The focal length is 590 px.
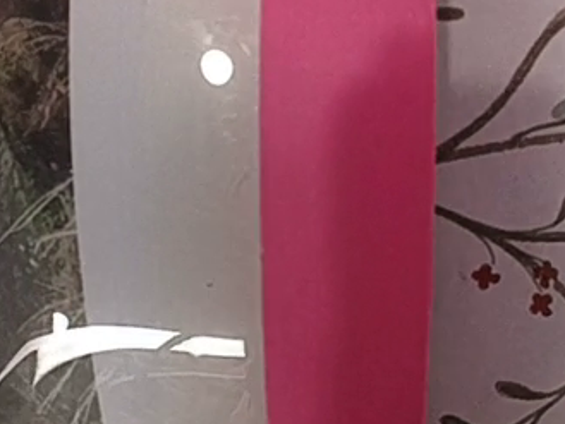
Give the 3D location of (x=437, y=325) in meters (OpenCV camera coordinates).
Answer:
(0.025, 0.018, 0.091)

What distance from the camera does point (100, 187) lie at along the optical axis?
0.297 feet

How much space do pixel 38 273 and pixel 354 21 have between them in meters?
0.07

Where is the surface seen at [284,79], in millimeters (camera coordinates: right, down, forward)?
(0, -17, 73)

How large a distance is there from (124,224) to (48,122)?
2.2cm

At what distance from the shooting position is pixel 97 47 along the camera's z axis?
88 mm

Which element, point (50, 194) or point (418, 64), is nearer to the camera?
point (418, 64)

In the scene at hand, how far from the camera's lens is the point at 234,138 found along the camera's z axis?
0.281 ft

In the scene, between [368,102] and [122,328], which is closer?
[368,102]

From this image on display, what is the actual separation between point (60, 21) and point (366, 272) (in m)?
0.06

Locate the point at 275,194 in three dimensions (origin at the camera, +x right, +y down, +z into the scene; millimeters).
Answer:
(-1, -2, 74)

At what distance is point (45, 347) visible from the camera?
0.10 m

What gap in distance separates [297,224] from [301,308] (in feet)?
0.04

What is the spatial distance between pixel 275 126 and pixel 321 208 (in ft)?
0.04

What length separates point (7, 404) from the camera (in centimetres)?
9.9

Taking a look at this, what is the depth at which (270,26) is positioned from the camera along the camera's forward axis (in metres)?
0.07

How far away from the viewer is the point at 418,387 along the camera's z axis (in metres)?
0.07

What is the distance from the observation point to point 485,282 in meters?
0.09

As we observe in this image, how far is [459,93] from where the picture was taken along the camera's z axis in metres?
0.09

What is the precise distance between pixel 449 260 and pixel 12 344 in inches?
3.06
